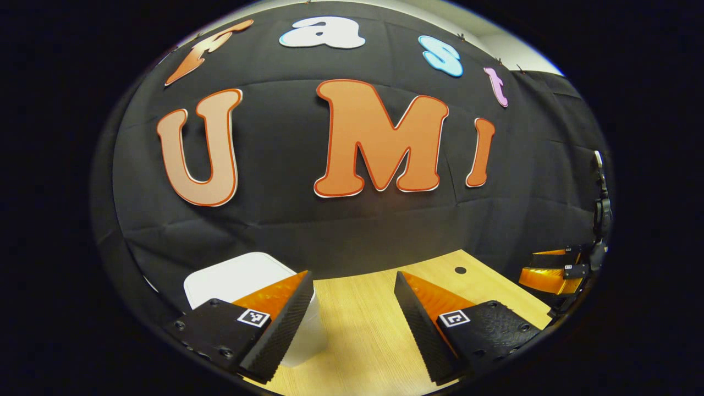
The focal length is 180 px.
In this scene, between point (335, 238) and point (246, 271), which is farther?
point (335, 238)

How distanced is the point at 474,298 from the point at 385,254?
39.8 cm

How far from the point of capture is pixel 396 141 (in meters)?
0.370

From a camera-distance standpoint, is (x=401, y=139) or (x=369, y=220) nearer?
(x=401, y=139)

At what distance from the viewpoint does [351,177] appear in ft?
1.269

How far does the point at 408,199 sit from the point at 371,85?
341 mm

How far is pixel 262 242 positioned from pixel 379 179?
350 millimetres

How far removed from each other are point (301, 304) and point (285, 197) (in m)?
0.305

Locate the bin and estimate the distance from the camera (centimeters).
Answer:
(236, 278), 23.9 centimeters

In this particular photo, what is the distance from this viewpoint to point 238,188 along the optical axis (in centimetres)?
32.9

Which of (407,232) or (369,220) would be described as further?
(407,232)

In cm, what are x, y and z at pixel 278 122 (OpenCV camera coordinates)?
(-14.8, -18.2, 29.4)

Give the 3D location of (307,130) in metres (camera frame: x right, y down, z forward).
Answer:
(-0.091, -0.166, 0.317)

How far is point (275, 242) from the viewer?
16.66 inches

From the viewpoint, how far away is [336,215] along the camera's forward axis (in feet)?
1.413

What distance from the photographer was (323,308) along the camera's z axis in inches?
18.72

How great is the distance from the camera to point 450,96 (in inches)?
13.91

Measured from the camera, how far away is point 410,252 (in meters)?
0.604
